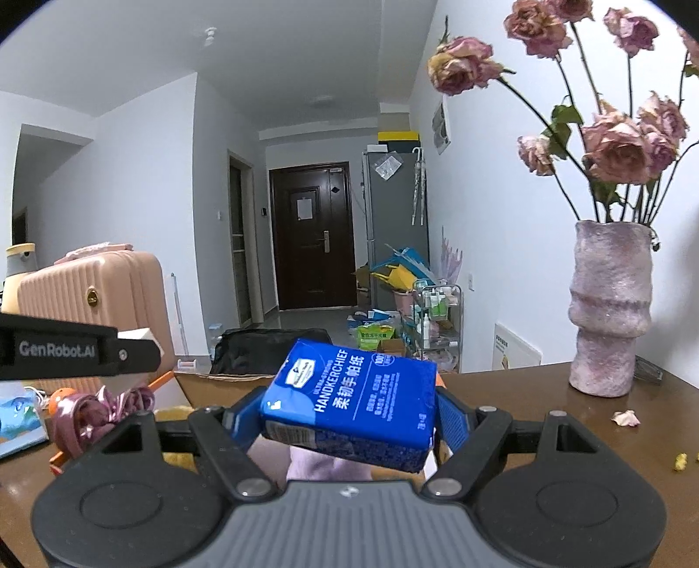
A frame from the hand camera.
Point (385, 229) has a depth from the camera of 9.3 feet.
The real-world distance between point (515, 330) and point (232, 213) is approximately 10.9 feet.
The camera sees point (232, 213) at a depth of 11.5 feet.
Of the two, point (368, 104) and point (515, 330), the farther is point (368, 104).
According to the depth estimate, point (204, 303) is 8.8 feet from the camera.
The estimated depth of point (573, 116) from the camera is 0.8 feet.
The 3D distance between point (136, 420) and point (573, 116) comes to 1.3 feet.
